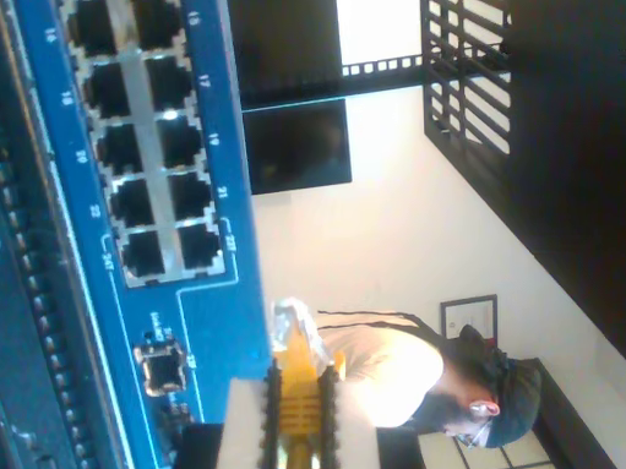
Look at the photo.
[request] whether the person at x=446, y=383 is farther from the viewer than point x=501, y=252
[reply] nope
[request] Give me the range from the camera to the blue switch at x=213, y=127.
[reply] about 17.7 cm
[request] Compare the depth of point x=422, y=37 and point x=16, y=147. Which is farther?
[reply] point x=422, y=37
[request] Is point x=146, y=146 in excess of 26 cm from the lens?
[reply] nope
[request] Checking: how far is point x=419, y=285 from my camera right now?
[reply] about 346.7 cm
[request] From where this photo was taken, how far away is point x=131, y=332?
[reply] about 19.7 cm
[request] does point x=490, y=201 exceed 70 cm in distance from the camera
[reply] nope
